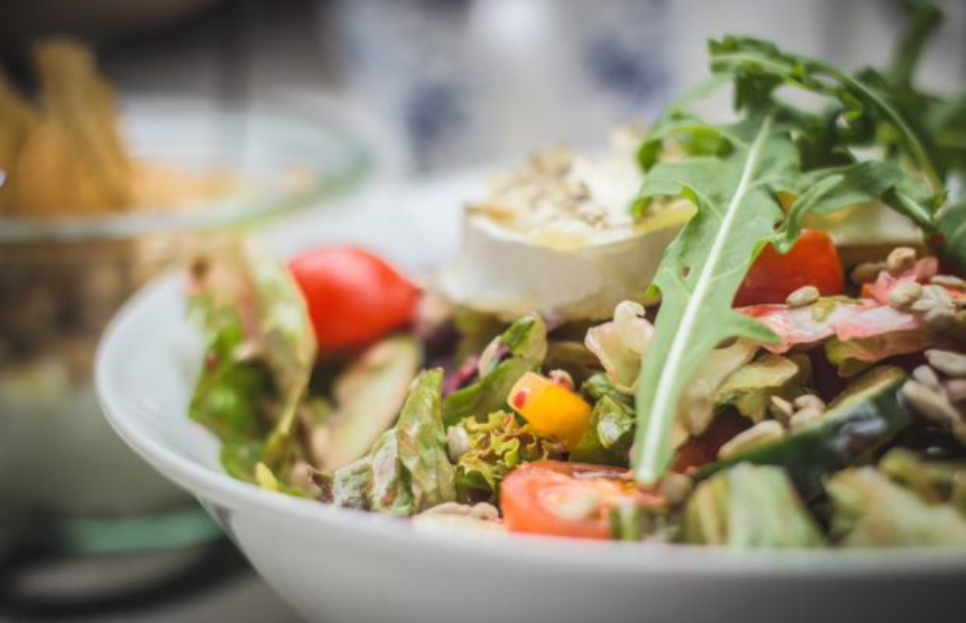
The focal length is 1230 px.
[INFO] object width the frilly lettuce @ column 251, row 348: 0.025 m
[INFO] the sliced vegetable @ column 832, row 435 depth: 0.202 m
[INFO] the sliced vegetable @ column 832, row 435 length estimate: 0.038 m
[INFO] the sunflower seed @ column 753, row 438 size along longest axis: 0.011 m
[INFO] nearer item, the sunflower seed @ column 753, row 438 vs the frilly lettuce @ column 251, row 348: the sunflower seed
